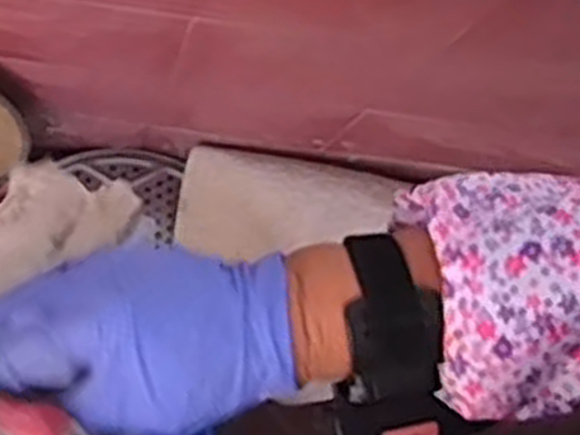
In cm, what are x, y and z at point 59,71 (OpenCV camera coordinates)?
(-23.5, -14.9, 97.9)

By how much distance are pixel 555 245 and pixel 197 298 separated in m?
0.132

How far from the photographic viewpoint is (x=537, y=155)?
1.141 metres

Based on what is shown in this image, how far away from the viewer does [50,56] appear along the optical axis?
0.931 m

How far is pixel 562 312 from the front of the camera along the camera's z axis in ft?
1.241

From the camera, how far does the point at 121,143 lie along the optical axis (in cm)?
127.5

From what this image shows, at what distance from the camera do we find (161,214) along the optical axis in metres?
1.273

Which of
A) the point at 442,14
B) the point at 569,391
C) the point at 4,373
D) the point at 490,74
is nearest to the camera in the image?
the point at 4,373

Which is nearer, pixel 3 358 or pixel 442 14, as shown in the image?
pixel 3 358

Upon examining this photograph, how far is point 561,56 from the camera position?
83.4cm

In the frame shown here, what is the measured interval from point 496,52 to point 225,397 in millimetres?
537

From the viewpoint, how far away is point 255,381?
0.380 m

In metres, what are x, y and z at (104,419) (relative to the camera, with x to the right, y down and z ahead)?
(-0.071, 0.077, 0.373)

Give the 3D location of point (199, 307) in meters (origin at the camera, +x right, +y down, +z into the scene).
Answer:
(-0.034, 0.034, 0.375)

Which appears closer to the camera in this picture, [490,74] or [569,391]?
[569,391]

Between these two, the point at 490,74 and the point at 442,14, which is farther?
the point at 490,74

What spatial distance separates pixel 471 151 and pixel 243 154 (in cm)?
26.1

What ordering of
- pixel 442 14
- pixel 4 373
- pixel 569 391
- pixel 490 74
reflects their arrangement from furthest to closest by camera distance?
pixel 490 74 > pixel 442 14 > pixel 569 391 > pixel 4 373

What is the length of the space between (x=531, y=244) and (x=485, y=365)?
47mm

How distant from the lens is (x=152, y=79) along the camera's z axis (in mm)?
993

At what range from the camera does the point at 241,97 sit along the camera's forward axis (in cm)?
105.0

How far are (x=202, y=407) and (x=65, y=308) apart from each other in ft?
0.210

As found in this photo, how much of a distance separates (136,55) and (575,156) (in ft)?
1.655
